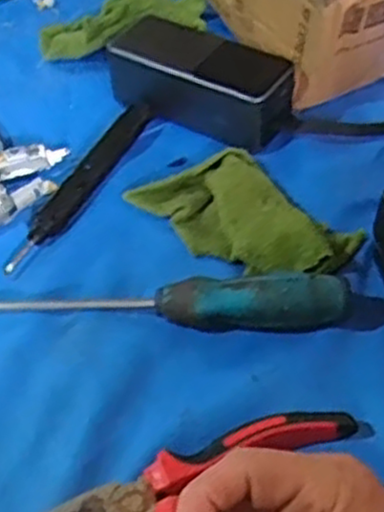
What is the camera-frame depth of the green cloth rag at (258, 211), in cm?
47.7
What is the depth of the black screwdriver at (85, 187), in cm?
51.1
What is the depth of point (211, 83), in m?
0.521
